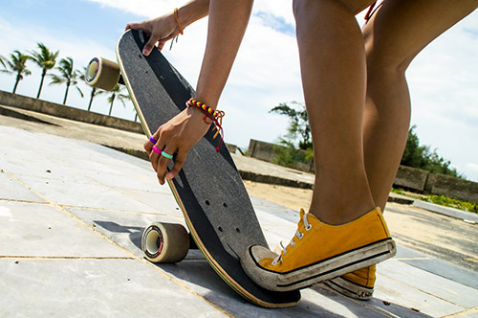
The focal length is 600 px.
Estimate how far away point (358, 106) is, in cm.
97.6
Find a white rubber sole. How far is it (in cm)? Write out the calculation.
Pixel: (317, 267)
Endpoints: (249, 275), (394, 254)
Apparent size = sqrt((394 - 249)^2 + (275 - 254)^2) = 147 px
Actual size ≈ 23.5 cm
Distance from the camera = focal length * actual size / apparent size = 600 * 23.5 / 147 = 95.9 cm
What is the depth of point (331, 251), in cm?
96.4
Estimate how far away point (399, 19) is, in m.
1.11
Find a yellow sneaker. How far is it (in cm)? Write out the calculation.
Pixel: (321, 252)
Endpoints: (247, 273), (388, 233)
Apparent size = sqrt((388 - 247)^2 + (273 - 233)^2) = 147 px
Actual size ≈ 23.7 cm
Distance from the camera = focal length * actual size / apparent size = 600 * 23.7 / 147 = 96.7 cm
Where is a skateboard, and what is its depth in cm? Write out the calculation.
Pixel: (196, 179)
Endpoints: (121, 35), (261, 306)
Apparent size = sqrt((261 - 121)^2 + (306 - 35)^2) = 305 px
Actual size ≈ 59.8 cm
Distance from the camera = focal length * actual size / apparent size = 600 * 59.8 / 305 = 117.6 cm
